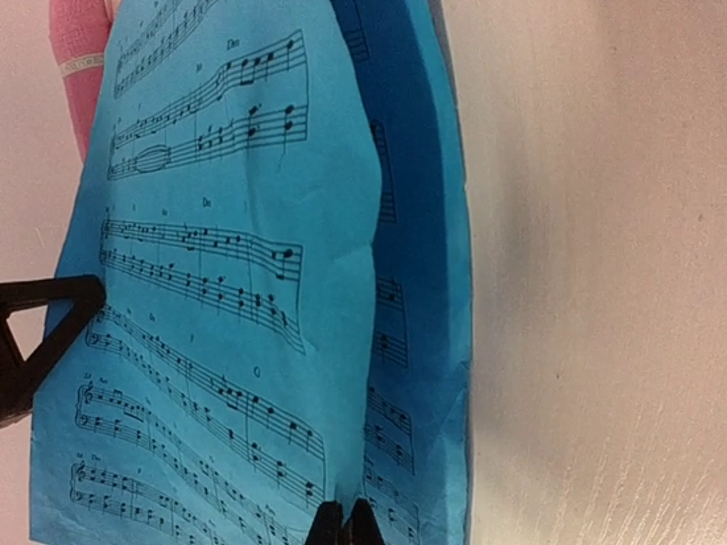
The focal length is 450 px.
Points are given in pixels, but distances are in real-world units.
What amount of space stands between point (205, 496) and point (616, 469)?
14.9 centimetres

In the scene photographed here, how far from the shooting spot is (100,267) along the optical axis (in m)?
0.203

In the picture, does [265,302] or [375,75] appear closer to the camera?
[375,75]

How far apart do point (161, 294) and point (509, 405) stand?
12.9 centimetres

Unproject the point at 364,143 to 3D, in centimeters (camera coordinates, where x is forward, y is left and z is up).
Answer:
(8.4, 0.0, 2.5)

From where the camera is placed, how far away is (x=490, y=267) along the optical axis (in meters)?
0.083

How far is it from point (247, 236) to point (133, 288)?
0.094m

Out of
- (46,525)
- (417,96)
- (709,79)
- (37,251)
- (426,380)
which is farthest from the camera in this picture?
(37,251)

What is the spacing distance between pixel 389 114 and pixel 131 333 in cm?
15.5

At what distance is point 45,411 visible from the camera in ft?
0.587

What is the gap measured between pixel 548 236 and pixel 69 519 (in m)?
0.242

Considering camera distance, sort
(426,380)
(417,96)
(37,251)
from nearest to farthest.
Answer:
(417,96) → (426,380) → (37,251)

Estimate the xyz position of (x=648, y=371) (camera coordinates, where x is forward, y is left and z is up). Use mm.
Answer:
(63, -46, -16)

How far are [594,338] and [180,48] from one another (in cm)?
14.3

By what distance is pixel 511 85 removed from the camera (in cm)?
6.8

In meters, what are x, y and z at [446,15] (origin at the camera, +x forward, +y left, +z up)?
(0.071, -0.015, 0.046)

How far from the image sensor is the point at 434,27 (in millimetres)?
74

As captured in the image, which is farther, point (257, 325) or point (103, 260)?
point (103, 260)

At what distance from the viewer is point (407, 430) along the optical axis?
114 mm

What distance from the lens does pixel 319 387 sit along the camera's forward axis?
10.2cm

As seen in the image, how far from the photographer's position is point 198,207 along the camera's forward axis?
132mm

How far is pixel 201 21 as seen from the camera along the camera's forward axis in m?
0.116

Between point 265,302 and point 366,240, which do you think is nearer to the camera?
point 366,240
